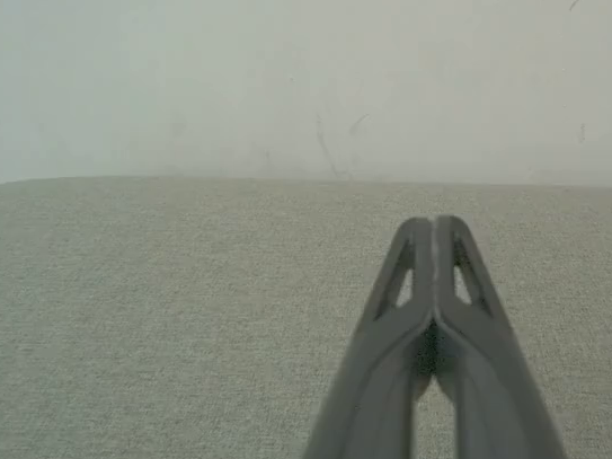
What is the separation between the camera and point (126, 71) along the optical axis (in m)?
0.577

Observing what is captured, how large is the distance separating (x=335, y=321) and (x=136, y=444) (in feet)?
0.312

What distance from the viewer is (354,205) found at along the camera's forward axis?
15.94 inches

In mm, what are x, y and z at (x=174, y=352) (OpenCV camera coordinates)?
(-58, 56, 292)

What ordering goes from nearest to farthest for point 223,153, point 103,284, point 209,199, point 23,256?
point 103,284 < point 23,256 < point 209,199 < point 223,153

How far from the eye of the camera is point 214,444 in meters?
0.244

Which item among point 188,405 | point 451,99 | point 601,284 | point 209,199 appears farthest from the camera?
point 451,99

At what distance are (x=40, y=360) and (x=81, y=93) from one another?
1.207ft

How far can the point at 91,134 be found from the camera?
62.5cm

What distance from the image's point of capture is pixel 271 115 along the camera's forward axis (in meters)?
0.573

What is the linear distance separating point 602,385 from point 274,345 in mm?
151

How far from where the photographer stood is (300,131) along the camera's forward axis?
0.577 meters

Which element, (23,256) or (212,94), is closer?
(23,256)

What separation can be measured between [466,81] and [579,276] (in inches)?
10.66

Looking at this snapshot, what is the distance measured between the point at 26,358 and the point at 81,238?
0.357 ft

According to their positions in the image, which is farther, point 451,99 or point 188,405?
point 451,99

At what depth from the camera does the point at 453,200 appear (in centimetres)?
40.2

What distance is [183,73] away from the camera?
1.858ft

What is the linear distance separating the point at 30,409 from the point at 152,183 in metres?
0.224

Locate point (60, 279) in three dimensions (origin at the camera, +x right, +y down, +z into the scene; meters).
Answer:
(-0.133, 0.026, 0.359)

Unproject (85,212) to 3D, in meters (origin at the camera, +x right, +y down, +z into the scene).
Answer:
(-0.147, -0.014, 0.434)

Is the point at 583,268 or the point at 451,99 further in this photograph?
the point at 451,99

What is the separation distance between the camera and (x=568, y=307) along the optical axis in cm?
27.6
